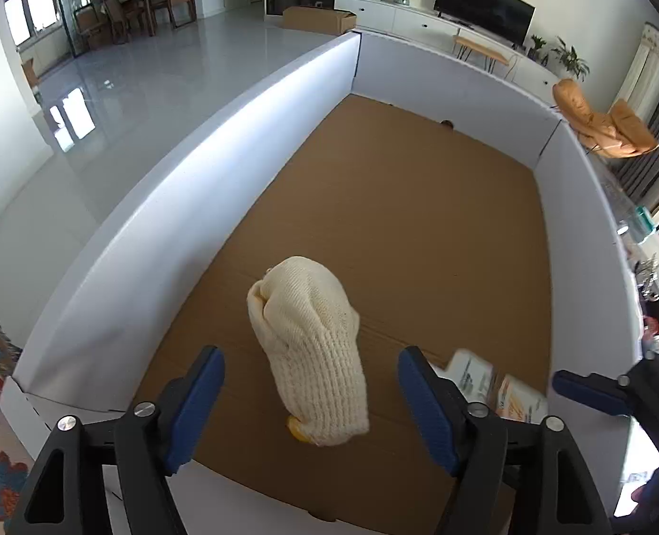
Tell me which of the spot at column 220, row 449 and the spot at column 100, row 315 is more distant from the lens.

The spot at column 220, row 449, I'd say.

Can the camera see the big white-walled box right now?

Yes

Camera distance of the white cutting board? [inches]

I'd need a view that shows the white cutting board, and this one doesn't.

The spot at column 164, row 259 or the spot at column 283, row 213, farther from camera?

The spot at column 283, row 213 sits farther back.

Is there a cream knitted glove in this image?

Yes

